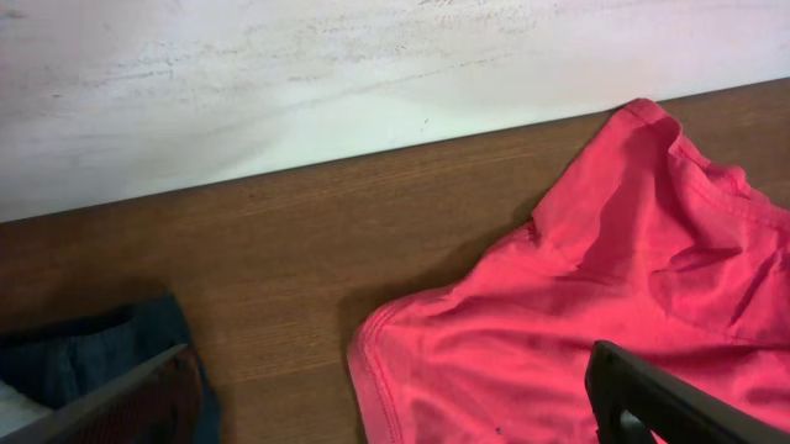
Lateral shift needed to align the end effector with the grey garment at <22, 412>? Answer: For the grey garment at <22, 412>: 194 mm to the left.
Forward gap along the gripper's pointing direction between gripper tips and the navy garment at <62, 358>? Answer: About 96 mm.
For the next grasp on the navy garment at <62, 358>, shift left or shift right? Answer: I'm going with left.
Estimate depth: the grey garment at <22, 412>. Answer: 208 mm, roughly.
